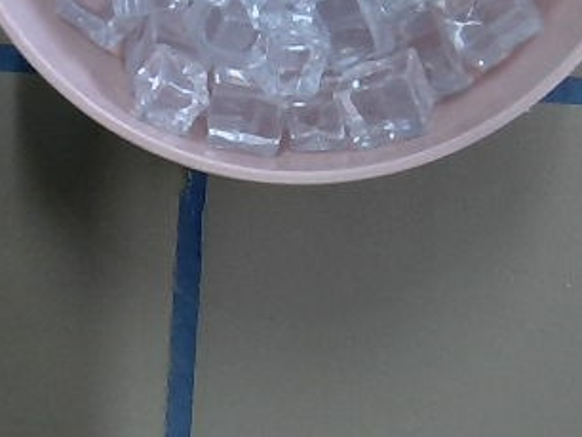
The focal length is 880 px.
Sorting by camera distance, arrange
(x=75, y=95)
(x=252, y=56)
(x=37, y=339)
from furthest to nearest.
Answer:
1. (x=37, y=339)
2. (x=252, y=56)
3. (x=75, y=95)

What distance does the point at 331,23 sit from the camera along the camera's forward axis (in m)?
0.286

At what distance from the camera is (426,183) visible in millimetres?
346

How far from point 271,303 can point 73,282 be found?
0.078 m

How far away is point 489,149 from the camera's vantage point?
348 millimetres

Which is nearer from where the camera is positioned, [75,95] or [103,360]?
[75,95]

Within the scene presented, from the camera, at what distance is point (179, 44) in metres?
0.284

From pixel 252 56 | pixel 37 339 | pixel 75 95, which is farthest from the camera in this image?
pixel 37 339

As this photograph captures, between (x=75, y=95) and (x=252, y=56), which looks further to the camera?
(x=252, y=56)

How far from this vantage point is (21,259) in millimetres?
335

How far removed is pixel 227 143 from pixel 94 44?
53 millimetres

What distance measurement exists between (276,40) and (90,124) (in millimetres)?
93

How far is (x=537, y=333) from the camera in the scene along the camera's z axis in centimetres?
34.7

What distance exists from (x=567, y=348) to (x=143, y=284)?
16.6cm

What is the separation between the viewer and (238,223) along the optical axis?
34.1 centimetres

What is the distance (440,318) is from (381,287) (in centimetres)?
2.6

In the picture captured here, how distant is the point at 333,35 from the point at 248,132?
41 mm

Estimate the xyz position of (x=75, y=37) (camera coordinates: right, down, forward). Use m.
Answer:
(-0.068, -0.057, 0.278)

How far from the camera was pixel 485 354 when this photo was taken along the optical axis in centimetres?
34.6

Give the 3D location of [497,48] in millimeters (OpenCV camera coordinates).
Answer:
(64, -53, 287)

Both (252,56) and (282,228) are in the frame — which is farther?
(282,228)

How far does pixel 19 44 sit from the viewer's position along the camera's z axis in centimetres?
24.1

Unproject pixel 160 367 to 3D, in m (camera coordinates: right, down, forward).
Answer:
(-0.051, 0.058, 0.337)
